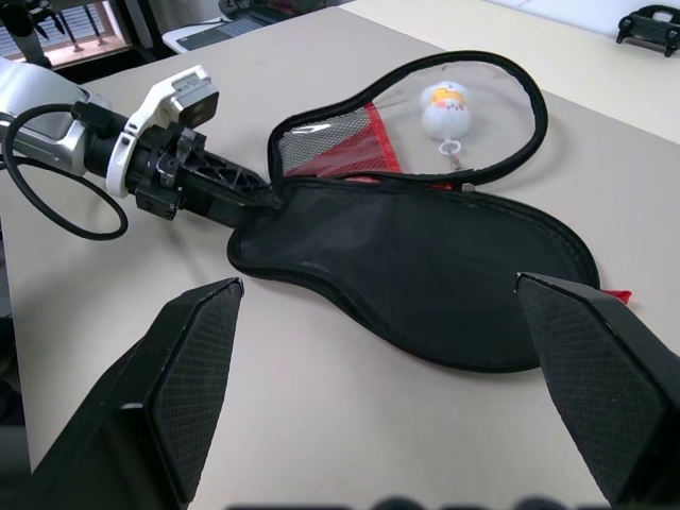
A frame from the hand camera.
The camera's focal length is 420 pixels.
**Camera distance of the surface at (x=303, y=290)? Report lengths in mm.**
312 mm.

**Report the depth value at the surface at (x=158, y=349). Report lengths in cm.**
6.7 cm.

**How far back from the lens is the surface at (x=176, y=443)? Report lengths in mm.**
65 mm.

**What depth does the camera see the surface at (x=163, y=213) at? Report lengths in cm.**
32.5 cm.

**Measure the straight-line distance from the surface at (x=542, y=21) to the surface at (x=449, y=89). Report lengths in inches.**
15.3 in.

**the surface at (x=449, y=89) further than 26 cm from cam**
Yes.

